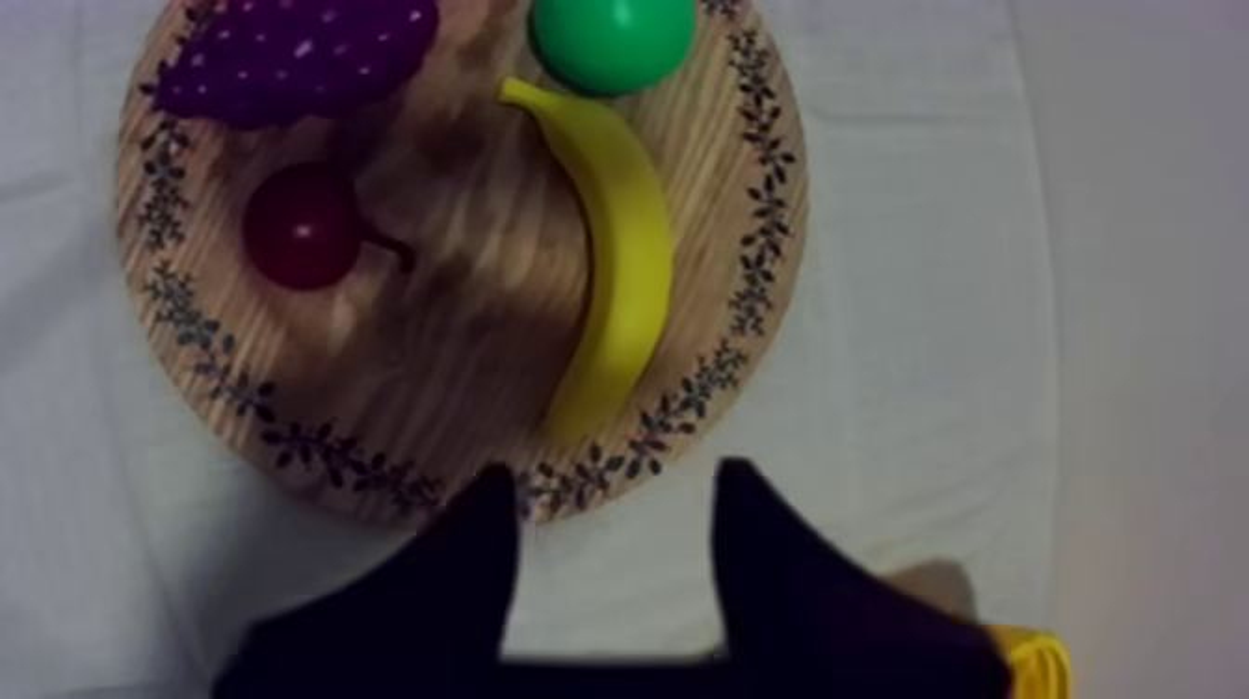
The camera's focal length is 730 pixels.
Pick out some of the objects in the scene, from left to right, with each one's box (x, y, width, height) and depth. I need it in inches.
round wooden board: [117, 0, 690, 528]; 10.7 in
purple toy grapes: [156, 0, 283, 130]; 8.3 in
red cherry: [243, 164, 170, 126]; 8.7 in
yellow plastic object: [500, 78, 173, 366]; 10.8 in

